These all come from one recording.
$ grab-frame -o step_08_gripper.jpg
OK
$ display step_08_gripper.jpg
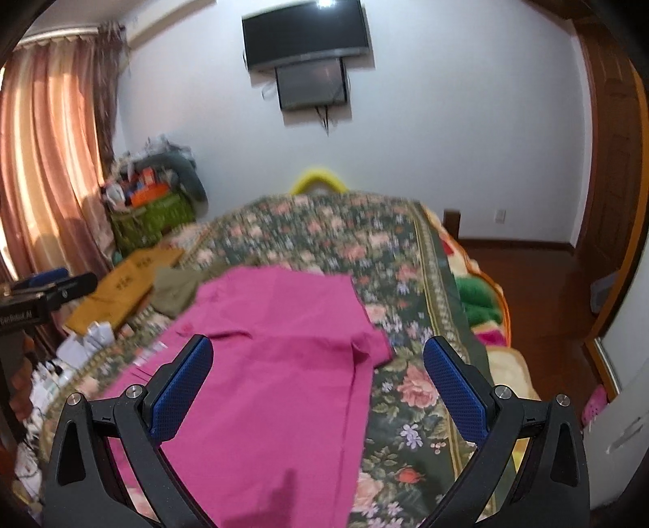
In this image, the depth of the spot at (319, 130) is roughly 138 cm.
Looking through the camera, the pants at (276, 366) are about 30 cm away.
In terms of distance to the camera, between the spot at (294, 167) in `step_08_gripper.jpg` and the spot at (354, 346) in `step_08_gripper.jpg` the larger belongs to the spot at (294, 167) in `step_08_gripper.jpg`.
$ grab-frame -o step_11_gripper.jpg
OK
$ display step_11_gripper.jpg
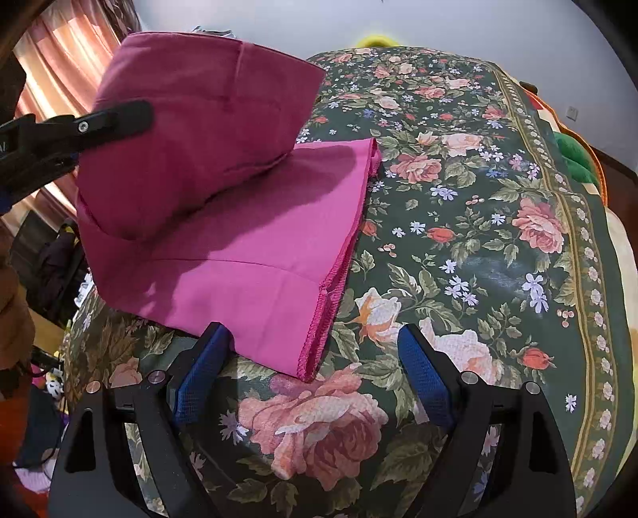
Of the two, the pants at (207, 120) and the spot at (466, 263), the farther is the spot at (466, 263).
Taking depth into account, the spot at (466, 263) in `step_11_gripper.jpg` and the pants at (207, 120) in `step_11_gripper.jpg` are 20 cm apart.
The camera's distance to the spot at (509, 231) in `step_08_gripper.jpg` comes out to 145 cm.
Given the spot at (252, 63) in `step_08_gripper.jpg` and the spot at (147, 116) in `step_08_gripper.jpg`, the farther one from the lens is the spot at (147, 116) in `step_08_gripper.jpg`.
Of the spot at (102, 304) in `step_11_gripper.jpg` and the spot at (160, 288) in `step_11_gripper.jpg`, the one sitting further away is the spot at (102, 304) in `step_11_gripper.jpg`.
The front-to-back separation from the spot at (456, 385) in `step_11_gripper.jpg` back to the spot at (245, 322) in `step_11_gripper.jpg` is 5 cm.
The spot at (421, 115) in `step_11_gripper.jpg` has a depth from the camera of 33 cm.
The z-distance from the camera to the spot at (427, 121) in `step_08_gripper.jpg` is 121 cm.
